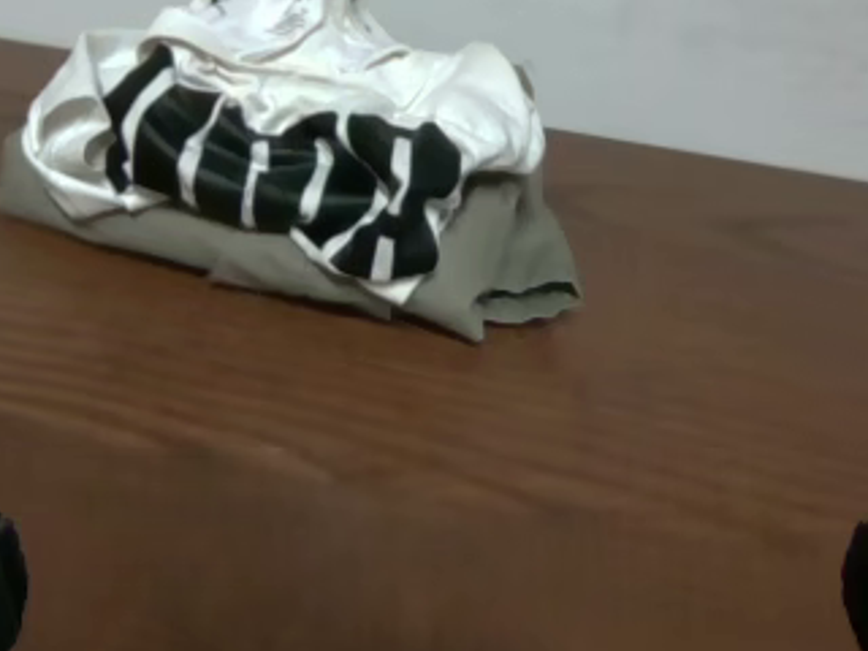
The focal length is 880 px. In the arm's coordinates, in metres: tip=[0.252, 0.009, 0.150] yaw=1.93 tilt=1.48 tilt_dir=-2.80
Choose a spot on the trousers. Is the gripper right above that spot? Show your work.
Trousers: at (503, 256)
Where the gripper would land: below the image
Error right in the image ~ 0.052 m
Error up in the image ~ 0.281 m
Image right, in the arm's axes = (cos(yaw), sin(yaw)) = (cos(1.93), sin(1.93)) = (-0.352, 0.936)
Image up, in the arm's axes = (-sin(yaw), cos(yaw)) = (-0.936, -0.352)
Move = error right * image right + error up * image up = 0.052 * (-0.352, 0.936) + 0.281 * (-0.936, -0.352) = (-0.281, -0.050) m
Goal = tip + move = (0.252, 0.009) + (-0.281, -0.050) = (-0.029, -0.041) m
Length of the move = sqrt((-0.281)**2 + (-0.050)**2) = 0.285 m
Lined up (within 0.02 m)? 0.285 >= 0.02, so no
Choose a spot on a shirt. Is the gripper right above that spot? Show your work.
Shirt: at (278, 134)
Where the gripper would land: below the image
Error right in the image ~ -0.055 m
Error up in the image ~ 0.285 m
Image right, in the arm's axes = (cos(yaw), sin(yaw)) = (cos(1.93), sin(1.93)) = (-0.352, 0.936)
Image up, in the arm's axes = (-sin(yaw), cos(yaw)) = (-0.936, -0.352)
Move = error right * image right + error up * image up = -0.055 * (-0.352, 0.936) + 0.285 * (-0.936, -0.352) = (-0.247, -0.152) m
Goal = tip + move = (0.252, 0.009) + (-0.247, -0.152) = (0.005, -0.143) m
Length of the move = sqrt((-0.247)**2 + (-0.152)**2) = 0.290 m
Lined up (within 0.02 m)? 0.290 >= 0.02, so no
